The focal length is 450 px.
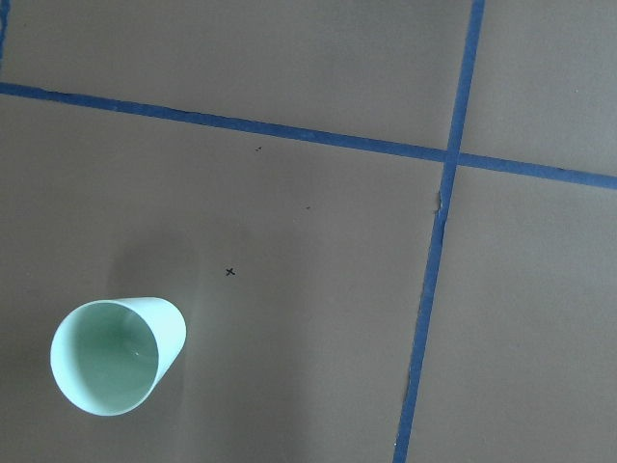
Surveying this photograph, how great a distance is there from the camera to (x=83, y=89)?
0.383 m

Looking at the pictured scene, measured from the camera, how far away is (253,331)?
0.376m

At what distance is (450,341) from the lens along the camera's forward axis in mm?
368

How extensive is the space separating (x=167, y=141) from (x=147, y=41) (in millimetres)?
87

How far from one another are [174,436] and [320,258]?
19.7 centimetres

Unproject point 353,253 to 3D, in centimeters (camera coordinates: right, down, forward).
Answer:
(3.6, 1.9, 37.1)

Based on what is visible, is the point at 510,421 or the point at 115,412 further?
the point at 510,421

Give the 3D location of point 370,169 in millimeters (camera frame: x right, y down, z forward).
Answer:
(51, -51, 371)

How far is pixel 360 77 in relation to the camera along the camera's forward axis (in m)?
0.371

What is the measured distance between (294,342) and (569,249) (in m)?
0.238

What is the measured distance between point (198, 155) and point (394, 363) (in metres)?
0.239

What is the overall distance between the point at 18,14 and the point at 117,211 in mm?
194

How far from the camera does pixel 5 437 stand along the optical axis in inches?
15.20

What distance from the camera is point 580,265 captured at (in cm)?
36.2

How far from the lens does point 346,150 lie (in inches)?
14.63

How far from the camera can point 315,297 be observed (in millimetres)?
373

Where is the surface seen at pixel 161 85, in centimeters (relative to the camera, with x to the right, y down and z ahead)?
(-12.6, -12.3, 38.0)

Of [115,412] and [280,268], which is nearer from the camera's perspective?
[115,412]

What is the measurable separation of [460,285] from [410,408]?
0.110 metres

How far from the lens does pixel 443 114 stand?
368 mm

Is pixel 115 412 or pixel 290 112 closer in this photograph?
pixel 115 412
